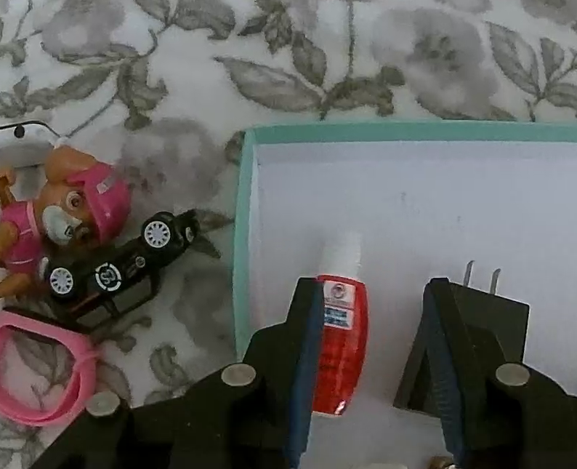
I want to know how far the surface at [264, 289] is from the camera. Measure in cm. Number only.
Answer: 18.2
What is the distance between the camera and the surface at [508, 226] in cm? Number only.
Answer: 18.9
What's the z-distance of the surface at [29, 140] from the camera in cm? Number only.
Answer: 17.3
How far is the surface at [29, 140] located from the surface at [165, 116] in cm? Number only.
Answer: 6.8
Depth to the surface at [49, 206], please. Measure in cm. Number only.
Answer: 15.6
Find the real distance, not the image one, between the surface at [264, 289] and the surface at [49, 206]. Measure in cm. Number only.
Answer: 9.3
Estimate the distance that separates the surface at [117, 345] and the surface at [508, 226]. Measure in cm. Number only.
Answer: 18.2
